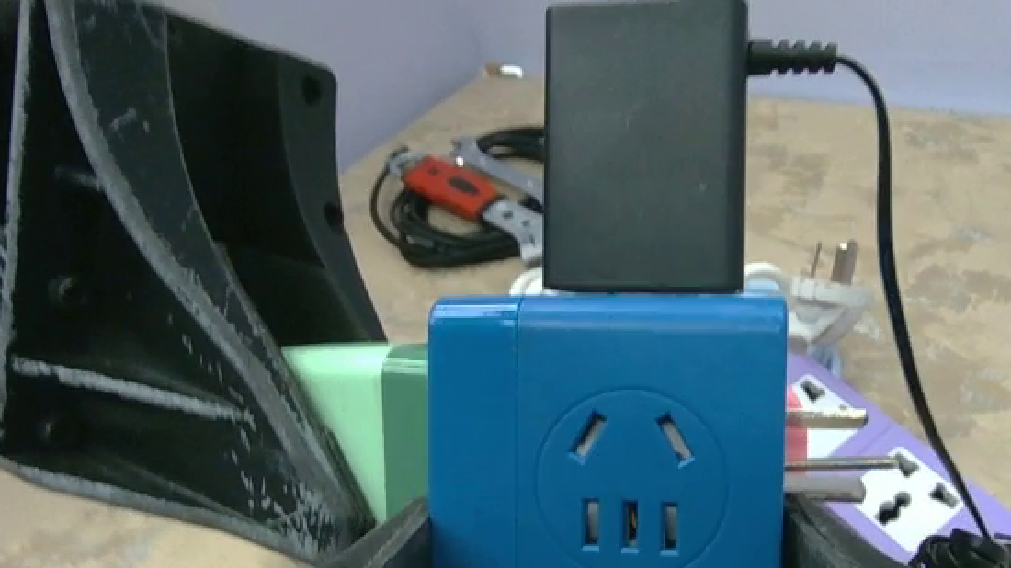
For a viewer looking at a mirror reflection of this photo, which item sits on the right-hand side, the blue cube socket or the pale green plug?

The pale green plug

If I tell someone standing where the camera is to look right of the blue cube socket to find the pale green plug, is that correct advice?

No

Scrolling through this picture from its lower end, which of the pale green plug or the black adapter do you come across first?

The pale green plug

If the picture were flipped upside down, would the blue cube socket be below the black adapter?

No

